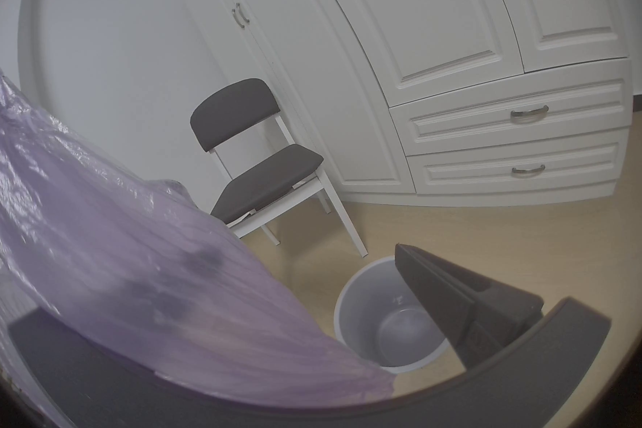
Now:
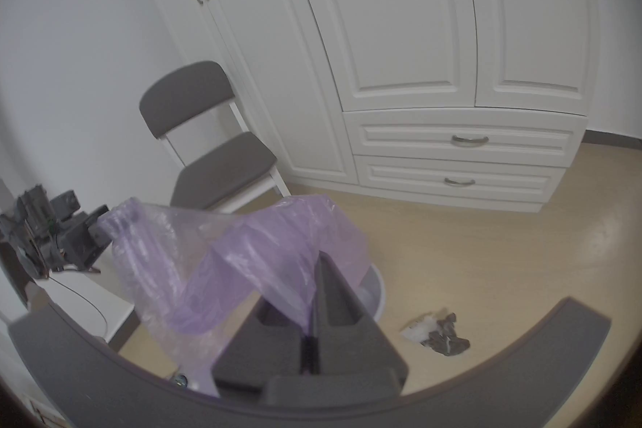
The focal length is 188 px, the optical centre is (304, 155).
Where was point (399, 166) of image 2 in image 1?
[458, 163]
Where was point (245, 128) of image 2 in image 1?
[291, 141]
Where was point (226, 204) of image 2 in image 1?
[269, 207]
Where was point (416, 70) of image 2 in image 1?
[455, 46]
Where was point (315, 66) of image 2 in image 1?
[354, 64]
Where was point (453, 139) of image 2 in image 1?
[512, 115]
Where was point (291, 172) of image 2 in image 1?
[341, 188]
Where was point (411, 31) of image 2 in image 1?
[439, 8]
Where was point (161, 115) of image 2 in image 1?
[210, 129]
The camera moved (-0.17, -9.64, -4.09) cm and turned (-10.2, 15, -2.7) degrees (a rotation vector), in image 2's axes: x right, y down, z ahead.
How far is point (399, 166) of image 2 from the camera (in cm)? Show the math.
Match in image 1: (458, 163)
Lens distortion: too large to triangulate
Depth ≈ 64.6 cm
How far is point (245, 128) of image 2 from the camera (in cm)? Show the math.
Match in image 1: (291, 141)
Lens distortion: small
Corrected for the turn = (291, 141) rotated by (10.2, -15, 2.7) degrees = (240, 103)
Parallax in y = 103 − 128 = -25 px
Pixels from centre = 103 − 155 = -52 px
Depth = (focal length × move down − pixels from centre × move ahead) / parallax = (188 × (-9.64) − (-52) × (-4.09)) / (-25) = (-1812.32 − 212.68) / (-25) = -2025 / (-25) = 81.0 cm
